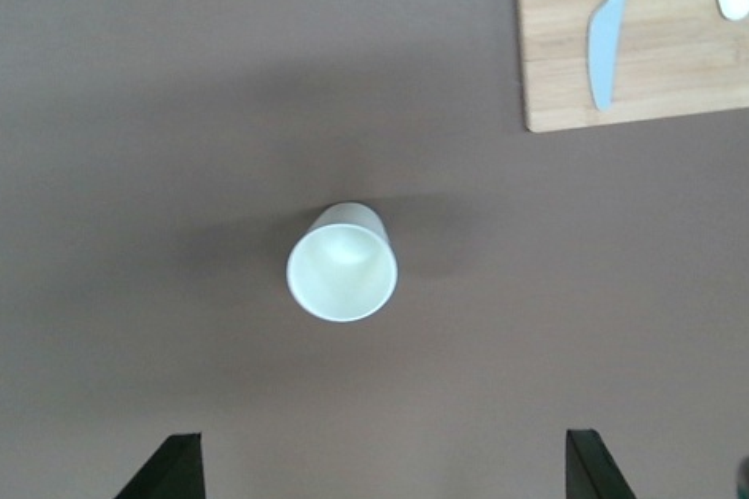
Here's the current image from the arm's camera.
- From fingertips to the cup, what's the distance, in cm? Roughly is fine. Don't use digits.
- Thirty-five centimetres.
